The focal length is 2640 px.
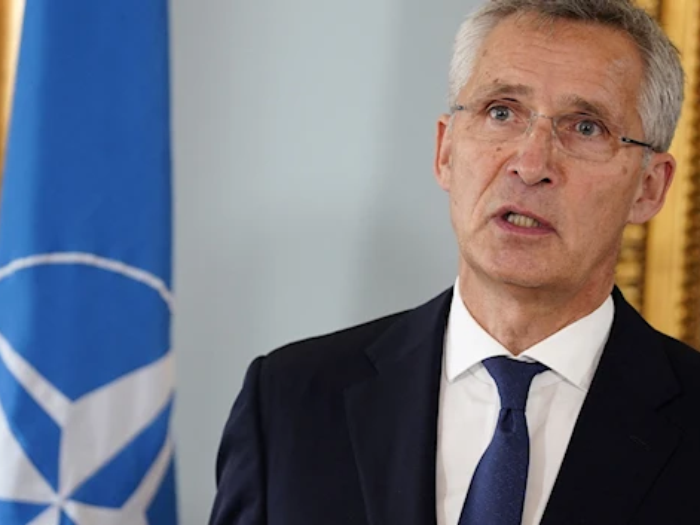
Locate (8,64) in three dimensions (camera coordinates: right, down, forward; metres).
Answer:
(-0.64, -0.37, 4.95)

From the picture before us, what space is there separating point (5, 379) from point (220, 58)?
3.84 ft

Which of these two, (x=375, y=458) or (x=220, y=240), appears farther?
(x=220, y=240)

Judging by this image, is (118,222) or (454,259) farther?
(454,259)

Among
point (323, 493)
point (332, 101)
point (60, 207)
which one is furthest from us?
point (332, 101)

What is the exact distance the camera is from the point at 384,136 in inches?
204

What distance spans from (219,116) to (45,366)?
3.58 feet

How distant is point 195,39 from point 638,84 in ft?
5.40

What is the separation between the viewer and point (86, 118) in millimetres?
4354

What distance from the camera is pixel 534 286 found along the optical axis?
11.9ft

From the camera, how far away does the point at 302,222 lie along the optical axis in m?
5.18

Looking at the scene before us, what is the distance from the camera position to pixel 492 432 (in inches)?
145

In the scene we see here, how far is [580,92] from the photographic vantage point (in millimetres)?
3676

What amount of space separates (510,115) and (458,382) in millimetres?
392

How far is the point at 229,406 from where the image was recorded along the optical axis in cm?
527

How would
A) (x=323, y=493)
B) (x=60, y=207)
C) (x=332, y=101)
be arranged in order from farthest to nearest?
(x=332, y=101)
(x=60, y=207)
(x=323, y=493)

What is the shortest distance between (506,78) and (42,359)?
0.98 m

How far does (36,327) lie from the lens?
4.26 m

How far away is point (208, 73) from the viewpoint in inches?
206

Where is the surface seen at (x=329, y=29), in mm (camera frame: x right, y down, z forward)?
(-41, -460, 5207)

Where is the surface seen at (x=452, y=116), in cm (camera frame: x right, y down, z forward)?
(15, -22, 391)

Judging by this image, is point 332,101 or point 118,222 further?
point 332,101

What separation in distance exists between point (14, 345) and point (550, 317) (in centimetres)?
97
